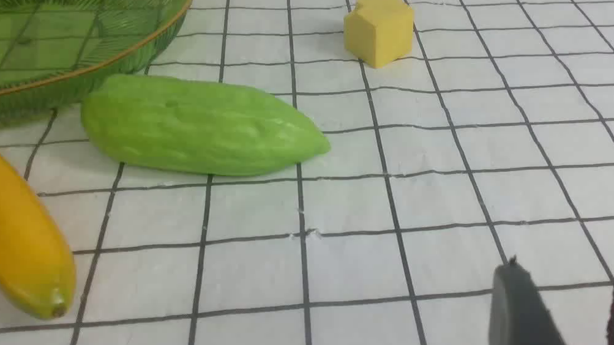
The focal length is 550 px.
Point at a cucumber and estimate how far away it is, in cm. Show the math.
Location: (168, 123)
Edges: (81, 113), (328, 142)
Size in pixels = √((328 - 81)² + (142 - 113)²) = 249 px
Actual size ≈ 13.0 cm
Distance = focal length · actual size / size in pixels = 550 · 13.0 / 249 = 28.7 cm
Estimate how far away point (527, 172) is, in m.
0.316
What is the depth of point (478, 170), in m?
0.315
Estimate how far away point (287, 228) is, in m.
0.278
